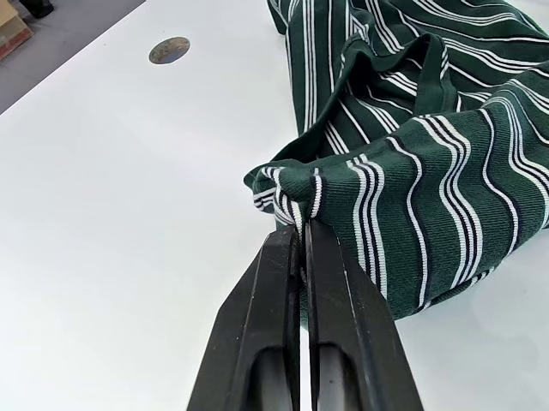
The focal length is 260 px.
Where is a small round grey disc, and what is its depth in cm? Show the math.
Position in the image: (168, 50)
Edge pixels: (149, 60), (189, 40)
Size in pixels = sqrt((189 - 149)^2 + (60 - 40)^2) = 45 px
Real size: about 6.1 cm
Distance from the camera = focal length * real size / size in pixels = 260 * 6.1 / 45 = 35.2 cm
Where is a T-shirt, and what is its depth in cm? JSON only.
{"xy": [429, 171], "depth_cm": 12.2}
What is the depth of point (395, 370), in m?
0.050
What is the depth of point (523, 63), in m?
0.217
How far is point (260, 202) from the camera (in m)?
0.118
